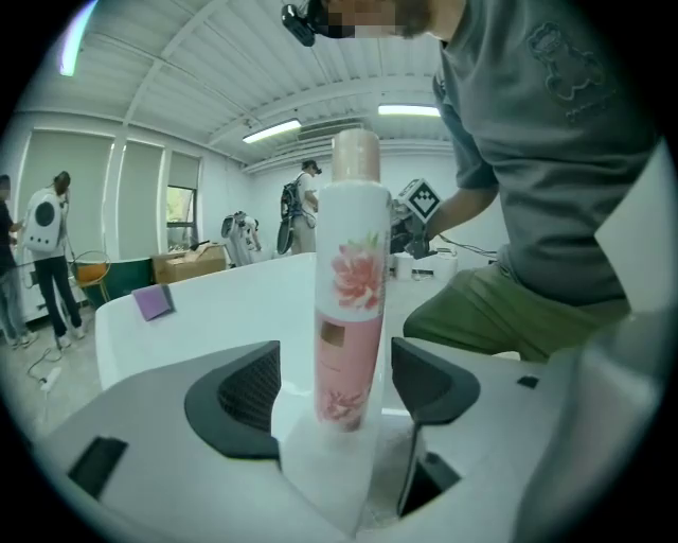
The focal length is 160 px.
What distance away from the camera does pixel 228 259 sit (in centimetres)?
208.7

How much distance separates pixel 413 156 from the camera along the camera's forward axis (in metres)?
2.89

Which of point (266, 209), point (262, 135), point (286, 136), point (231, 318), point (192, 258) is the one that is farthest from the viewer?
point (266, 209)

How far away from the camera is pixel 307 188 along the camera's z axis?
5.574 feet

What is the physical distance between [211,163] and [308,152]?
2.24 metres

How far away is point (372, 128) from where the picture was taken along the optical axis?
247.0 centimetres

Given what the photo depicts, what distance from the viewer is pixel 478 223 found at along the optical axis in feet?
8.53

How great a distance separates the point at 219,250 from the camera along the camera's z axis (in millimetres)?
1969

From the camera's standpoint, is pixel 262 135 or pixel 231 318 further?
pixel 262 135

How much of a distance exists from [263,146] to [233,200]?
1490mm

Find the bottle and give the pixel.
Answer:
(350, 286)

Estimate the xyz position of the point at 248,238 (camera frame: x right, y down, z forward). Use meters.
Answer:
(-1.888, -0.651, 3.066)

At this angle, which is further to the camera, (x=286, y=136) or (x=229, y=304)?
(x=286, y=136)

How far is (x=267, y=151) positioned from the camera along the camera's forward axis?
10.464 feet

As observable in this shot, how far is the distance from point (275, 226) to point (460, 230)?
14.003 feet

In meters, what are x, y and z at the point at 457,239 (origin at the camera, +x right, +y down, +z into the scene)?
(2.457, -0.619, 2.833)

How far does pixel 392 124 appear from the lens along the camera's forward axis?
2297 mm

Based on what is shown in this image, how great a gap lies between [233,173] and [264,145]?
3.435 feet
